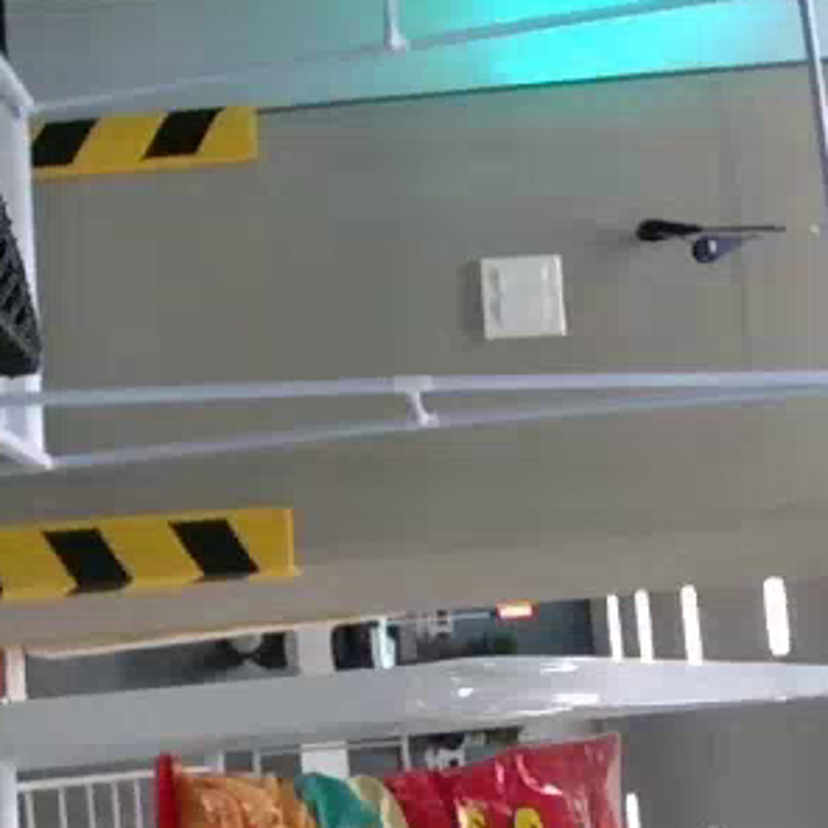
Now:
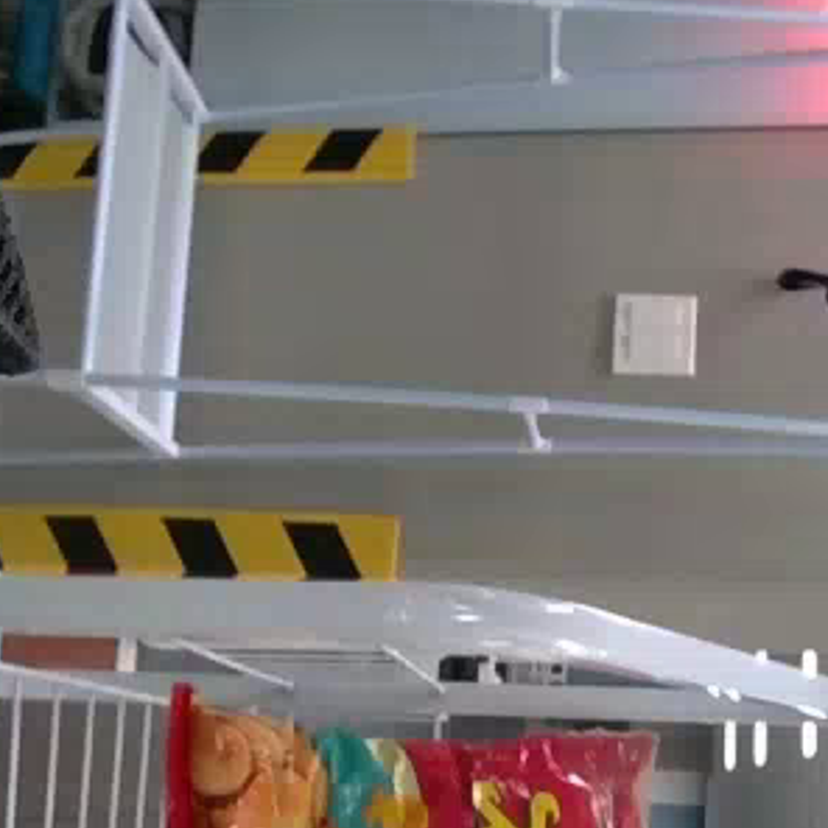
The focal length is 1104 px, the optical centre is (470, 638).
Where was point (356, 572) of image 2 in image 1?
[253, 565]
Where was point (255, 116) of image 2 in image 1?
[86, 104]
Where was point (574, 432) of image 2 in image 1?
[458, 404]
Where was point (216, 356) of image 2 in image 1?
[76, 362]
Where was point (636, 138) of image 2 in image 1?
[479, 99]
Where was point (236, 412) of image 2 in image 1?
[106, 418]
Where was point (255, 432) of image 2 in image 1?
[129, 434]
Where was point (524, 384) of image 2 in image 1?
[401, 361]
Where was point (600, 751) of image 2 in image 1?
[569, 757]
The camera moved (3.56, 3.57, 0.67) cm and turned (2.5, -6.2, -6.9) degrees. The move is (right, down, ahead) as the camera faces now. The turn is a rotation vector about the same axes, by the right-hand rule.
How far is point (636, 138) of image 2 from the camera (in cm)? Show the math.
Match in image 1: (479, 99)
Lens distortion: small
Corrected for the turn = (479, 99) rotated by (-2.5, 6.2, 6.9) degrees = (659, 164)
Parallax in y = 164 - 138 = 26 px
Pixels from centre = 164 - 638 = -474 px
Depth = (focal length × move down - pixels from centre × move ahead) / parallax = (1104 × 3.57 - (-474) × 0.67) / 26 = (3941.28 - (-317.58)) / 26 = 4258.86 / 26 = 163.8 cm
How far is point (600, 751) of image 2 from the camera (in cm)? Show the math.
Match in image 1: (569, 757)
Lens distortion: small
Corrected for the turn = (569, 757) rotated by (-2.5, 6.2, 6.9) degrees = (673, 827)
Parallax in y = 827 - 751 = 76 px
Pixels from centre = 827 - 638 = 189 px
Depth = (focal length × move down - pixels from centre × move ahead) / parallax = (1104 × 3.57 - 189 × 0.67) / 76 = (3941.28 - 126.63) / 76 = 3814.65 / 76 = 50.2 cm
